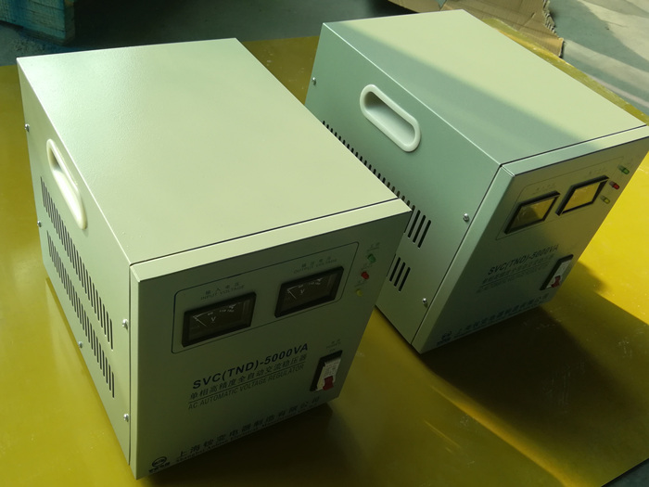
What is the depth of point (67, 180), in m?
0.427
